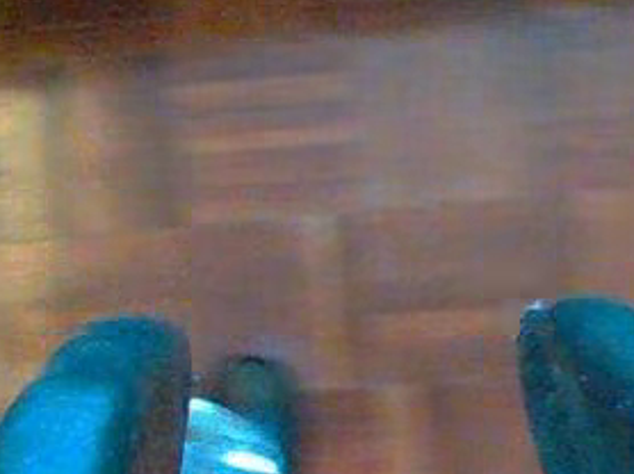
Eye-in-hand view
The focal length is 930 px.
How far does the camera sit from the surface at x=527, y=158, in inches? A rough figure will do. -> 26 in
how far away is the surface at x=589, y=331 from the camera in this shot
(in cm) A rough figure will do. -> 9 cm
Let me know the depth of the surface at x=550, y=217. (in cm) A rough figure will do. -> 65 cm
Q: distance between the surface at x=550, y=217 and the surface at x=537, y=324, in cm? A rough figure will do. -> 57 cm
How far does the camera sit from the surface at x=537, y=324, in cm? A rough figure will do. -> 10 cm
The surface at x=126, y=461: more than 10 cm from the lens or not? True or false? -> False
